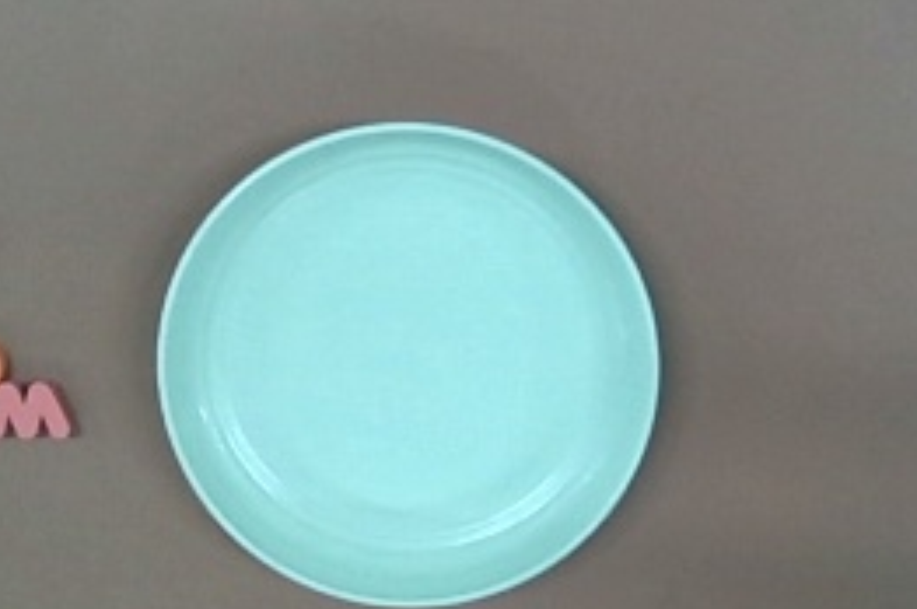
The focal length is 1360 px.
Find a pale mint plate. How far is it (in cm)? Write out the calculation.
Position in the image: (404, 327)
Edge pixels: (159, 365), (656, 365)
Size in pixels = 656 - 159 = 497 px
Actual size ≈ 19.8 cm
Distance = focal length × actual size / size in pixels = 1360 × 19.8 / 497 = 54.2 cm
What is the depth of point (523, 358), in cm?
55.8
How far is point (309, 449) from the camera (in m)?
0.567
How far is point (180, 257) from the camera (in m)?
0.555
